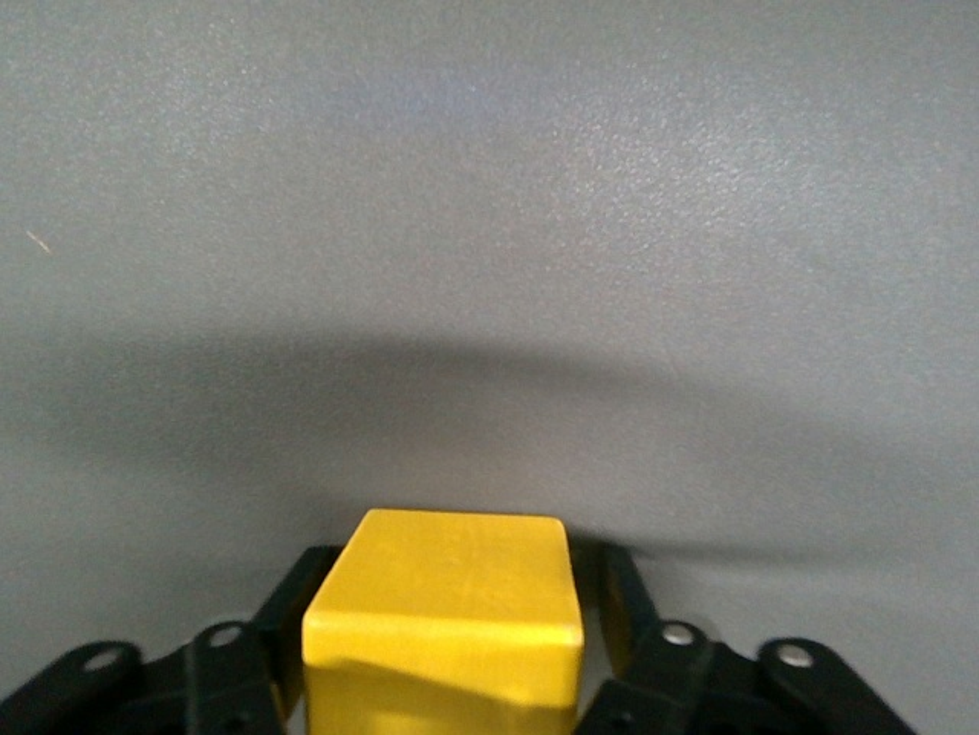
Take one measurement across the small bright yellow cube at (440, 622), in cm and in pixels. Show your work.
Real size ≈ 4.9 cm
Edges: (303, 622), (582, 622)
Size in the image = 582 - 303 = 279 px
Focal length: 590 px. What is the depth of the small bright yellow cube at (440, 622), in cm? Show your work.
Distance = focal length * real size / size in the image = 590 * 4.9 / 279 = 10.4 cm
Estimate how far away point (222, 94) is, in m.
0.13
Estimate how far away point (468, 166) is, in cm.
13.7
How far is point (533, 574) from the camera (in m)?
0.12
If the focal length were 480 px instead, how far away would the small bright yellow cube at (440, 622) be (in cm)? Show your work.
Distance = focal length * real size / size in the image = 480 * 4.9 / 279 = 8.4 cm
